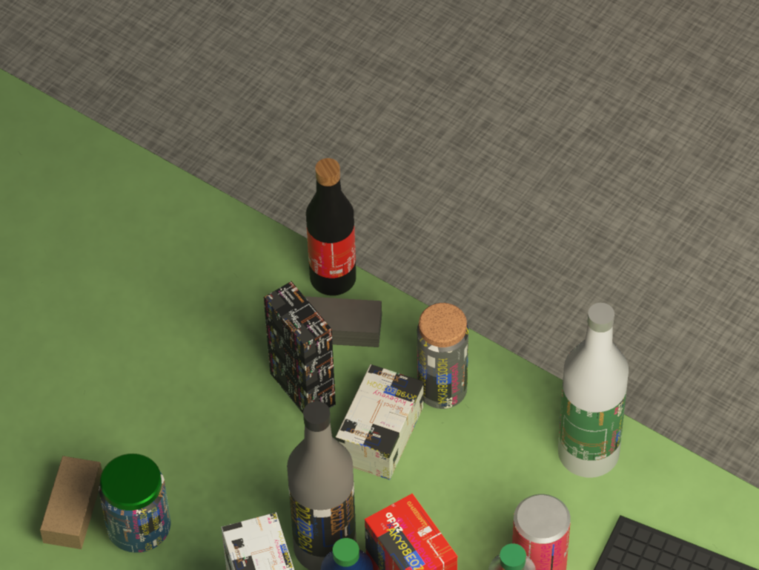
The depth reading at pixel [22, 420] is 11.2 ft.
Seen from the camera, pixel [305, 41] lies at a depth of 15.6 ft.
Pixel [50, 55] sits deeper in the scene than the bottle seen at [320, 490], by 5.3 ft.
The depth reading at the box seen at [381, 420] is 11.0 ft.
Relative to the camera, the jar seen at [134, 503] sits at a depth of 10.6 ft.
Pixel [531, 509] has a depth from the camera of 10.5 ft.
